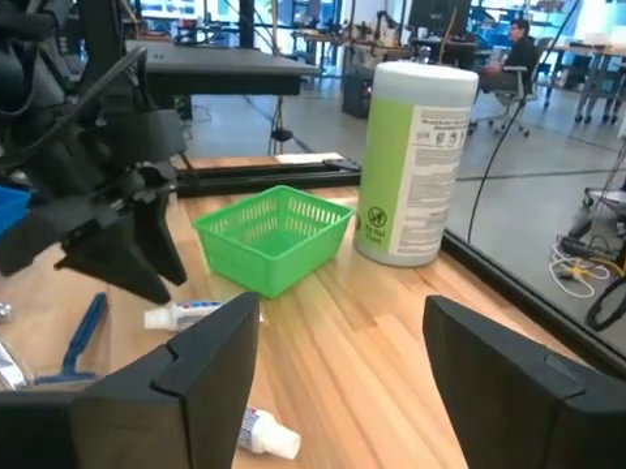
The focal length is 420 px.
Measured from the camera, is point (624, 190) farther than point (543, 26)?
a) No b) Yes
a
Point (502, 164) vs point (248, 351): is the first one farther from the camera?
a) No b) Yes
b
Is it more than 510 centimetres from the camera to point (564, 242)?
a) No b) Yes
a
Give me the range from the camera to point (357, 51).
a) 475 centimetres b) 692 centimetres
a
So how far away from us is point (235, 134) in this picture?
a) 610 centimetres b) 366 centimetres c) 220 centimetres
b
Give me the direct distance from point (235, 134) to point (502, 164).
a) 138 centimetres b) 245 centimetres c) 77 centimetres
b
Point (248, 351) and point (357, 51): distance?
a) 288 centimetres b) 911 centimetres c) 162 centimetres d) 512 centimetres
d
